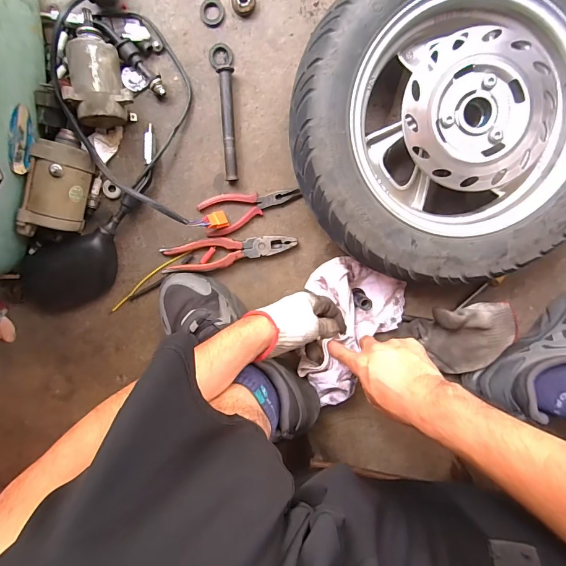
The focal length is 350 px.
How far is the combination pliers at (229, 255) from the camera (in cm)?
49.9
